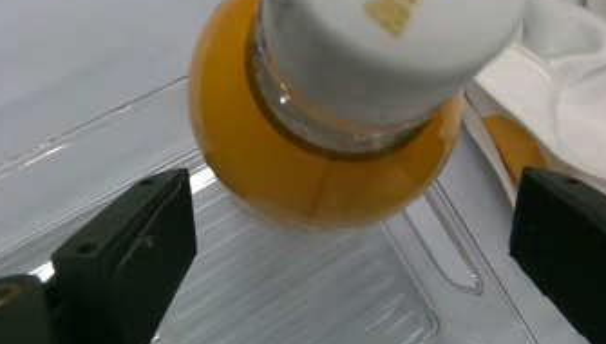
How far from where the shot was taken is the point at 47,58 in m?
0.203

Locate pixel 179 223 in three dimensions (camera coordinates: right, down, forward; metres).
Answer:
(-0.027, 0.011, 0.086)

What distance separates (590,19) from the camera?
0.639ft

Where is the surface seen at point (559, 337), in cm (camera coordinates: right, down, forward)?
(15.1, 9.7, 22.6)

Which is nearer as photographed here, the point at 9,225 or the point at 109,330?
the point at 109,330

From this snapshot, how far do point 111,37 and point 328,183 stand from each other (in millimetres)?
183

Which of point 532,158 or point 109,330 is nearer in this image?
point 109,330

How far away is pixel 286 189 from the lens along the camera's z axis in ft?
0.270

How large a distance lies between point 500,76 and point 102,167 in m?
0.197

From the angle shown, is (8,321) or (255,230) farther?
(255,230)

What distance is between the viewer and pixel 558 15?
201mm

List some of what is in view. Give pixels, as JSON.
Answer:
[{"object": "clear tray", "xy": [357, 308]}]

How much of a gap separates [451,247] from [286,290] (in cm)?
9.7

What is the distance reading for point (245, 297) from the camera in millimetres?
204

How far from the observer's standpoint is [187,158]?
20.7cm

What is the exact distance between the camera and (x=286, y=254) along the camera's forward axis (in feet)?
0.686

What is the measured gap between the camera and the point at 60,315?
62 mm

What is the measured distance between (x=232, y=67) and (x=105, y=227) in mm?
38
